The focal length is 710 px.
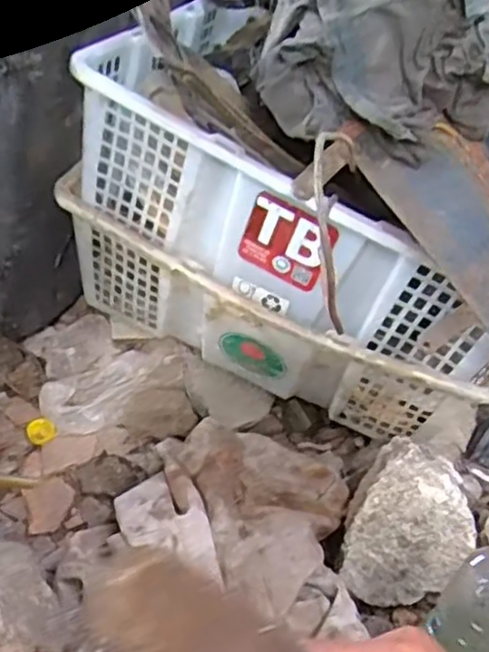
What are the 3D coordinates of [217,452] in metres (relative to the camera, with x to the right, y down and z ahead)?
(-0.027, 0.128, 0.700)

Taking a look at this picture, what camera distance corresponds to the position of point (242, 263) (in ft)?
2.217

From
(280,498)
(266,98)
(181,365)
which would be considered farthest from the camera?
(181,365)

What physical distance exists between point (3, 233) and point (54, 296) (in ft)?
0.398

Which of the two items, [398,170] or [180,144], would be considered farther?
[180,144]

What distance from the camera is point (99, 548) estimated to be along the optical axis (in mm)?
615

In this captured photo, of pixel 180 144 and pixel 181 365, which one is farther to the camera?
pixel 181 365

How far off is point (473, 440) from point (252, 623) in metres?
0.630

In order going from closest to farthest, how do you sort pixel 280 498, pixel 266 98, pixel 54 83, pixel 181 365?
pixel 266 98 < pixel 54 83 < pixel 280 498 < pixel 181 365

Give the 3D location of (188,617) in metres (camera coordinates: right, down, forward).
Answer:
(-0.015, 0.078, 0.181)

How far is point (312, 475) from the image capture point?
2.392ft

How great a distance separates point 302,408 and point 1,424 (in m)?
0.349

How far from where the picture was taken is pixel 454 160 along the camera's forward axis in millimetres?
579

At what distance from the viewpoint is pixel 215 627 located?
0.190 m

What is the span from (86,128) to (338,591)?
46.0 centimetres

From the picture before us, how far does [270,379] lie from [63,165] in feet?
0.974

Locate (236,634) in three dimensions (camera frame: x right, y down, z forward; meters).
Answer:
(-0.002, 0.091, 0.199)

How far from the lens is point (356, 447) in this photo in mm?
810

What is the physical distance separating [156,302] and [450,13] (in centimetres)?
37.4

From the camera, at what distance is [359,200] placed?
604 mm

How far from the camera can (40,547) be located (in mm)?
713

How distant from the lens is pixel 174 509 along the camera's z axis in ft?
2.066
